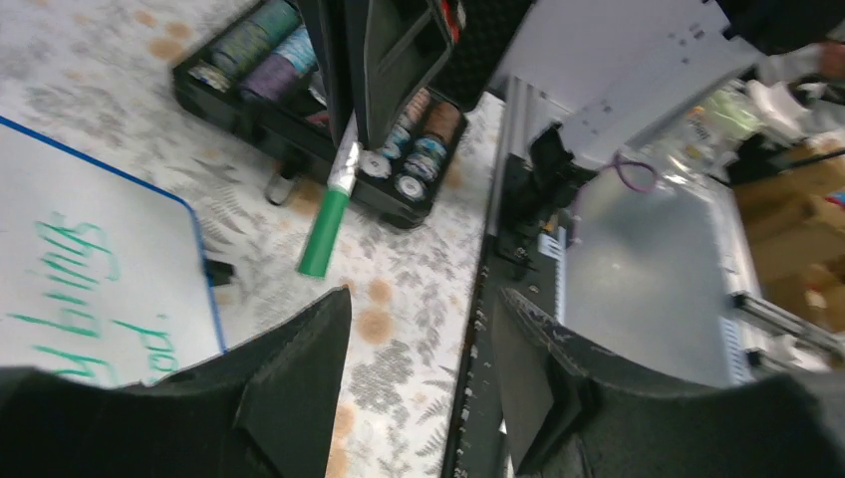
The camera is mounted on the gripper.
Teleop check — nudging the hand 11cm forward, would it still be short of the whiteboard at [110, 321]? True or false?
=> False.
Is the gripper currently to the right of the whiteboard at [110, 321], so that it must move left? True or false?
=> True.
